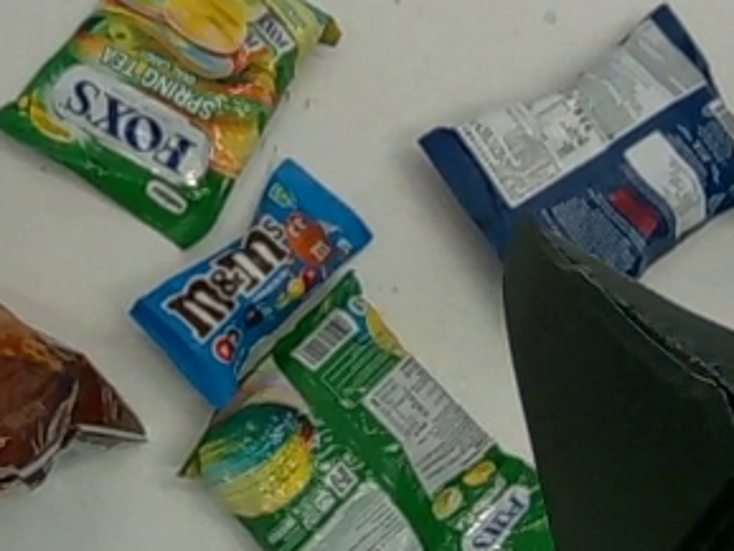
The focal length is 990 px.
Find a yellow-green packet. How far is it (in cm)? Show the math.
Pixel: (168, 85)
Endpoints: (85, 19), (262, 138)
Size in pixels = √((262 - 85)² + (138 - 19)²) = 213 px
True size ≈ 12.2 cm
Distance from the camera = focal length · true size / size in pixels = 990 · 12.2 / 213 = 56.7 cm
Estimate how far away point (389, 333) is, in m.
0.508
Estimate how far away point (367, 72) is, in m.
0.593
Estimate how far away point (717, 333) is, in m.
0.107
